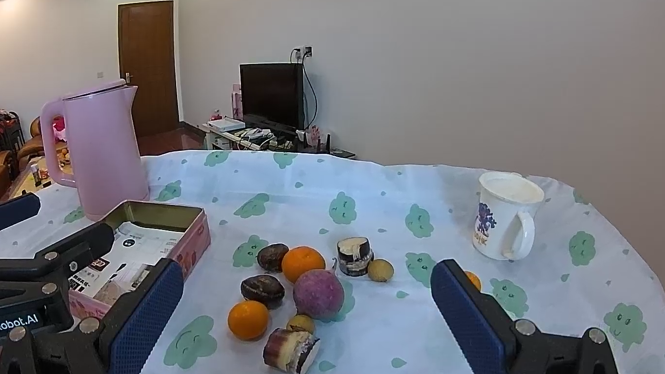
The purple round fruit at (317, 291) or the white mug, which one is longer in real life?
the white mug
How must the purple round fruit at (317, 291) translate in the camera frame (left/right, up/down, forward/back) to arrive where the pink kettle at (109, 172) is?
left: 0.340 metres / up: 0.109 metres / forward: 0.169 metres
Does the pink kettle need to move down or up in the image so that it reaches the white mug?
down
In the picture, would the white mug be moved right or left to get to the pink kettle?
left
